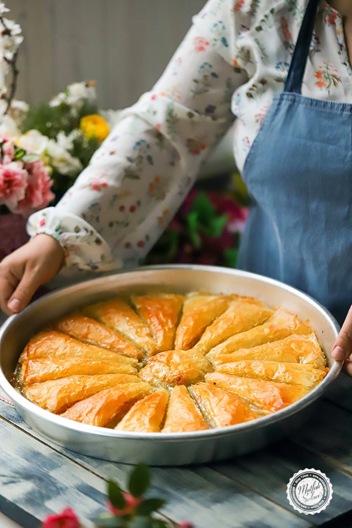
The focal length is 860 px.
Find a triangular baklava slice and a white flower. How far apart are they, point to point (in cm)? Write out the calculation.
Triangular baklava slice: pixel (69, 350), depth ≈ 99.9 cm
White flower: pixel (76, 94), depth ≈ 131.3 cm
Offset across the image ≈ 35.9 cm
Depth offset = 131.3 − 99.9 = 31.4 cm
Straight-line distance = √(offset across the image² + depth offset²) = √(35.9² + 31.4²) = 47.7 cm
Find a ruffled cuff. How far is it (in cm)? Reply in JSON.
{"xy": [74, 239], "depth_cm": 108.0}
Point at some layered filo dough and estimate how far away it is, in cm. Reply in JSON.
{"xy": [172, 362], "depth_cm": 95.7}
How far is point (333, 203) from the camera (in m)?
1.007
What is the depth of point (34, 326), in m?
1.056
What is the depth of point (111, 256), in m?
1.128
